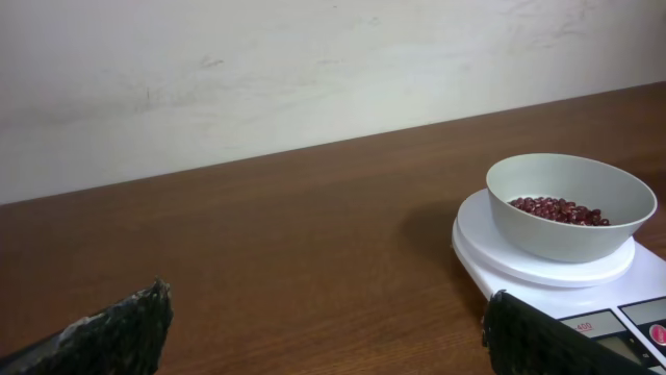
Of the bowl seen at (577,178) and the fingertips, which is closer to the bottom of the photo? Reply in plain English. The fingertips are closer to the bottom edge than the bowl seen at (577,178).
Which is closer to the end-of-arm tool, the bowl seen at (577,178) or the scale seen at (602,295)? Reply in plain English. Should be the scale.
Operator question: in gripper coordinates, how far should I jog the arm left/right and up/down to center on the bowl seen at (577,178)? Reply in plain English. In the gripper's frame, pointing the fingers straight at the bowl seen at (577,178) calls for a shift of 234 mm to the right and 61 mm down.
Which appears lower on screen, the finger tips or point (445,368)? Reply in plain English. Point (445,368) is lower in the shot.
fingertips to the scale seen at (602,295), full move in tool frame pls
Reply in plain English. Shift 209 mm to the right, 117 mm down and 127 mm forward.
